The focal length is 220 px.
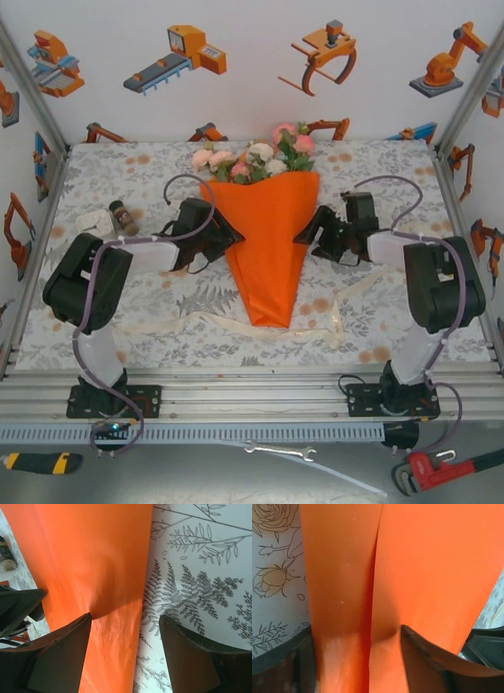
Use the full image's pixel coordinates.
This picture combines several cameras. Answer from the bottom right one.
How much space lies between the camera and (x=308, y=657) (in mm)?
111

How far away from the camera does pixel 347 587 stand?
0.124m

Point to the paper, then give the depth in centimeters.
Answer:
[432,551], 16.2 centimeters

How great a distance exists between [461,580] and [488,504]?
0.067 metres

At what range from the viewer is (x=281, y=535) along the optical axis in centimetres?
11.3

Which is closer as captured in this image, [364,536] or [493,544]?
[364,536]

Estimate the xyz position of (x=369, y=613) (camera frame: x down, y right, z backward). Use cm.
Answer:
(1.0, -0.5, -13.8)

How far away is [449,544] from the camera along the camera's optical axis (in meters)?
0.171

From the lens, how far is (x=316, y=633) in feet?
0.408

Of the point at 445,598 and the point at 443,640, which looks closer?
the point at 445,598

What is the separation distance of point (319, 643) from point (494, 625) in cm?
49.6

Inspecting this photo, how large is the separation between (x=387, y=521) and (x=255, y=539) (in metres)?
0.074

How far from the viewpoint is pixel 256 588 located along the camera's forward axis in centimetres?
11.1

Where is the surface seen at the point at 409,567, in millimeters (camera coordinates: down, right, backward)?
(-22, 22, -151)

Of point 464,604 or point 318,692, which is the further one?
point 464,604

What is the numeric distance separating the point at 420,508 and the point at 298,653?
115 millimetres

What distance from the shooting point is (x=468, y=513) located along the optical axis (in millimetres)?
175

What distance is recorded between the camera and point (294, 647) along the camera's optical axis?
0.096 m
